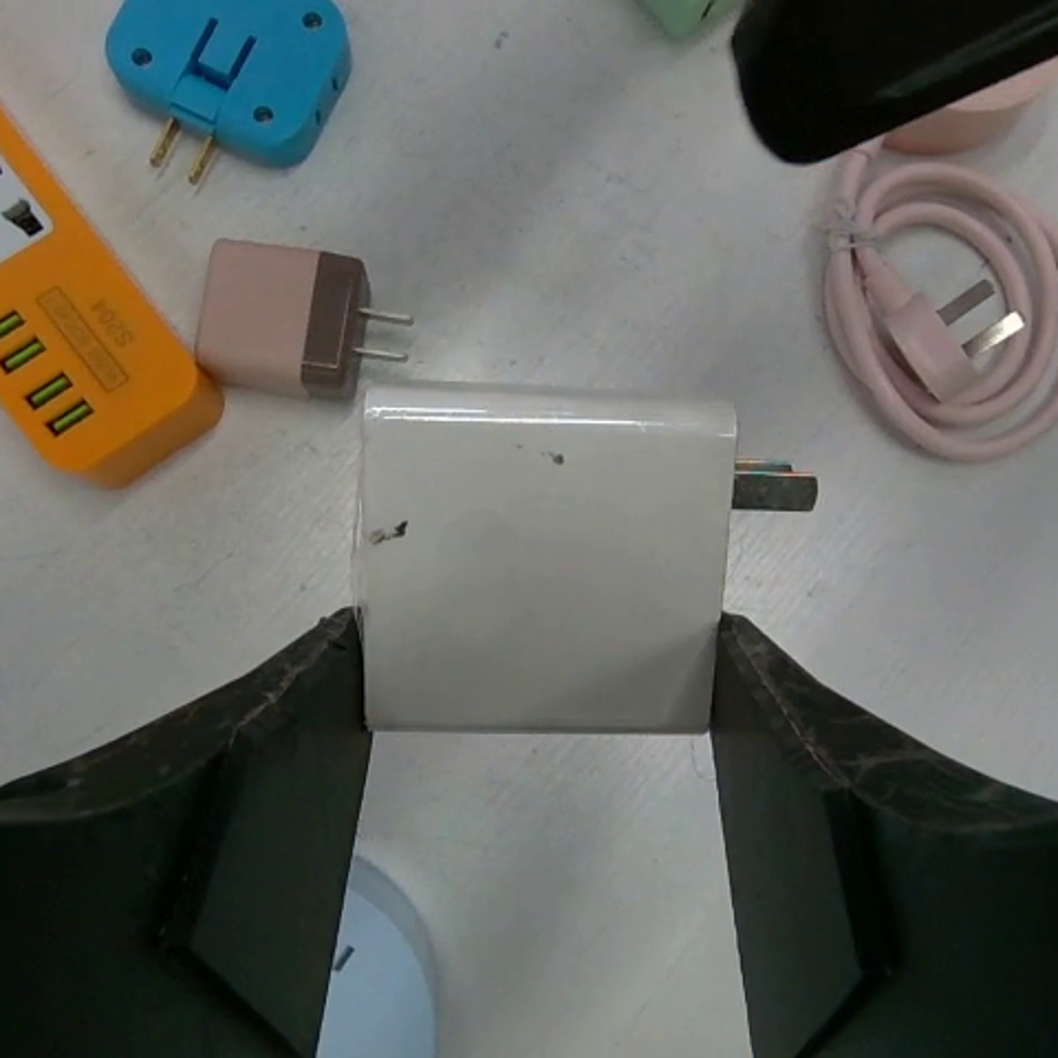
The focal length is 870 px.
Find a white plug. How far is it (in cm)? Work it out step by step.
Location: (552, 532)
Edges: (353, 556), (726, 560)
Span in the image = √((726 − 353)² + (560 − 556)²) = 373 px
True span ≈ 5.6 cm
Distance = focal length × true span ÷ span in the image = 870 × 5.6 ÷ 373 = 13.1 cm
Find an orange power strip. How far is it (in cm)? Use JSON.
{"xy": [27, 274], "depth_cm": 24.1}
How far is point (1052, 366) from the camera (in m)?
0.322
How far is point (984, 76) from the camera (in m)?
0.078
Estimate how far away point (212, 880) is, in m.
0.080
